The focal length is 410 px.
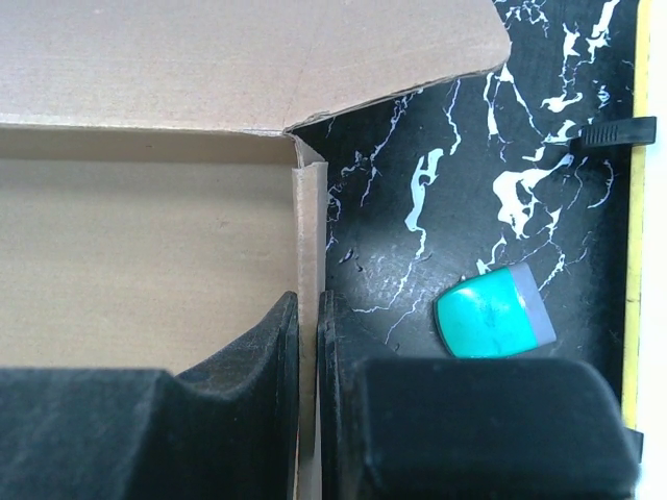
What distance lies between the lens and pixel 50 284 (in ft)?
0.587

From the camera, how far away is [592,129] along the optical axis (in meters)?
0.206

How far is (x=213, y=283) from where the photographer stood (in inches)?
6.82

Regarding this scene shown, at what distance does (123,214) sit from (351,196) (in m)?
0.125

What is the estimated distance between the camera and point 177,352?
7.15 inches

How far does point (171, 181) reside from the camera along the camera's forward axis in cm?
16.6

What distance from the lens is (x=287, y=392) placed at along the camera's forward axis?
91 millimetres

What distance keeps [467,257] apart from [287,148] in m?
0.127

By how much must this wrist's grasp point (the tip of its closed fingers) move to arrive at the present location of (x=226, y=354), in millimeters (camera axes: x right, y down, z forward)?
(-14, 4, -64)

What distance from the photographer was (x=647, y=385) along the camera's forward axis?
0.610ft

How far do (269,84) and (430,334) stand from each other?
0.158m

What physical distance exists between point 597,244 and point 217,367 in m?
0.226

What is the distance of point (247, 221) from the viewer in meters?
0.167

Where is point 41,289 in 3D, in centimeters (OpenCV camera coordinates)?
(-13.0, 1.6, 17.9)

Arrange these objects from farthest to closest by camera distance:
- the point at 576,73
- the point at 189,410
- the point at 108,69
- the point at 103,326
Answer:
the point at 576,73, the point at 103,326, the point at 108,69, the point at 189,410

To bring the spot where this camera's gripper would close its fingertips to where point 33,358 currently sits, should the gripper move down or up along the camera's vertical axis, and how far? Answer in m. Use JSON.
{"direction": "down", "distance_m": 0.032}

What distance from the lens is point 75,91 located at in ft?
0.497

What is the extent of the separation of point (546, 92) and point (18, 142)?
27.0cm

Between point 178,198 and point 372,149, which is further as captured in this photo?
point 372,149

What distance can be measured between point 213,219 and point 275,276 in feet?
0.114

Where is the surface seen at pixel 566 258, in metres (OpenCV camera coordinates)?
(0.129, 0.003, 0.226)

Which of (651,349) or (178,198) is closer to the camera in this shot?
(178,198)

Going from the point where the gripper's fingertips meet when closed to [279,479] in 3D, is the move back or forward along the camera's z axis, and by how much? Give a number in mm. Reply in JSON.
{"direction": "back", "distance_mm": 69}

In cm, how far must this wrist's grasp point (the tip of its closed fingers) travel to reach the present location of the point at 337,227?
10.0

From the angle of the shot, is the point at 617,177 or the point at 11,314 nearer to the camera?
the point at 11,314

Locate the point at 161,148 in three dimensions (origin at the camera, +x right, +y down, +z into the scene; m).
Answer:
(-0.069, -0.042, 0.162)

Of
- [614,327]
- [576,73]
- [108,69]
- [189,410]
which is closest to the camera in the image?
[189,410]
